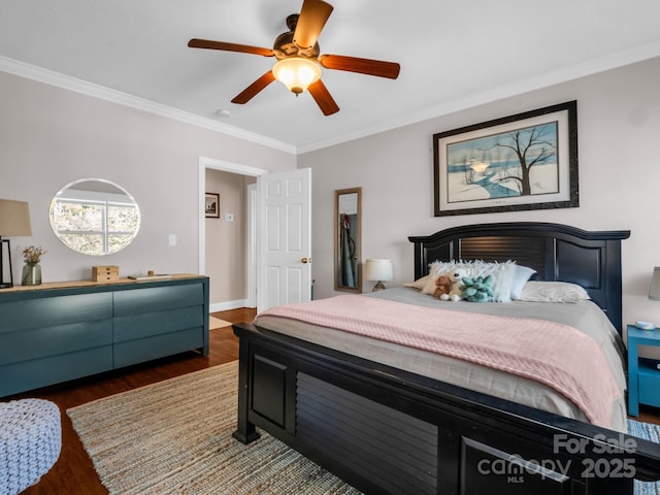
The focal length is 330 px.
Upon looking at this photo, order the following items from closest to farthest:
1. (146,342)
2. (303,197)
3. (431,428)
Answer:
(431,428) → (146,342) → (303,197)

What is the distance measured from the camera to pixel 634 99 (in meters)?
2.45

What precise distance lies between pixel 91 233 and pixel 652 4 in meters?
4.46

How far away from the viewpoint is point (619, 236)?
2410 mm

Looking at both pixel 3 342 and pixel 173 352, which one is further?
pixel 173 352

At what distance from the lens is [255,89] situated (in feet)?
7.67

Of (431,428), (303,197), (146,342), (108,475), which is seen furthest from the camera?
(303,197)

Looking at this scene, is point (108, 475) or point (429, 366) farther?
point (108, 475)

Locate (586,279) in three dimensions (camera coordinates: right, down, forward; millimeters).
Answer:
(1998, 253, 2555)

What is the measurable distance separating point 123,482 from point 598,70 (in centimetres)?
410

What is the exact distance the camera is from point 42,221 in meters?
2.75

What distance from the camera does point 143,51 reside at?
243cm

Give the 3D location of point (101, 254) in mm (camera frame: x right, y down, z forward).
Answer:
(-2129, 62, 3055)

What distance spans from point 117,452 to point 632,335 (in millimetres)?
3241

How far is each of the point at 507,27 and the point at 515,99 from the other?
38.0 inches

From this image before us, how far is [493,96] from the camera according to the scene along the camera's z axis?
3078mm

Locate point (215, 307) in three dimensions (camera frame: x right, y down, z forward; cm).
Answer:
(-185, 97, 528)

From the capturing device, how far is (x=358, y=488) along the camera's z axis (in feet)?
4.36

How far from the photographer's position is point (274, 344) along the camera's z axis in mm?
1688

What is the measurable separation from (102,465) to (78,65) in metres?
2.87

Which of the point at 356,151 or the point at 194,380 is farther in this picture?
the point at 356,151

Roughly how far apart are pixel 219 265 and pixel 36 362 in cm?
306

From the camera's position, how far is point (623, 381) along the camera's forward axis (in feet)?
6.24
